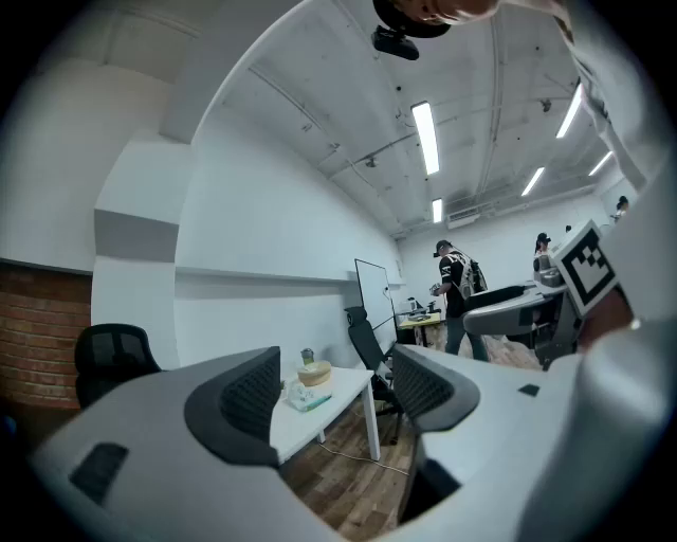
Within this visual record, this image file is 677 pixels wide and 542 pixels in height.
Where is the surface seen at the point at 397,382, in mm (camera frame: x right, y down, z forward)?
(37, 69, 82)

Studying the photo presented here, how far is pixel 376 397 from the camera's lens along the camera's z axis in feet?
3.639

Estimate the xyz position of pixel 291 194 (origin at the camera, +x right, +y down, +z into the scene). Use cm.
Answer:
(-44.5, -73.8, 146.3)

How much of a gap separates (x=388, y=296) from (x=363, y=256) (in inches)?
32.54

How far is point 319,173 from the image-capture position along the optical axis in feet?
6.805

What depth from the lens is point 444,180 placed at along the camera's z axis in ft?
9.347

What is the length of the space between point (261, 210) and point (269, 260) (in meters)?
0.410

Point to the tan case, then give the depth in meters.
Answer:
[315,373], 0.799 meters

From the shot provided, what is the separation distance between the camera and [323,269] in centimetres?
159.1

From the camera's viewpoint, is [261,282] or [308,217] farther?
[308,217]

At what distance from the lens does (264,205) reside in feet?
3.802

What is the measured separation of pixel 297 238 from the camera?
1392 millimetres

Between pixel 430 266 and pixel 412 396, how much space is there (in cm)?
542.7

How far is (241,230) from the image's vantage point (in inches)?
37.49

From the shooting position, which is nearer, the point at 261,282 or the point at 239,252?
the point at 239,252

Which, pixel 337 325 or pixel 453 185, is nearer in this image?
pixel 337 325

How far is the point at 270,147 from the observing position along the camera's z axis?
4.372 ft

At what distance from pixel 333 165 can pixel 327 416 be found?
8.400 feet
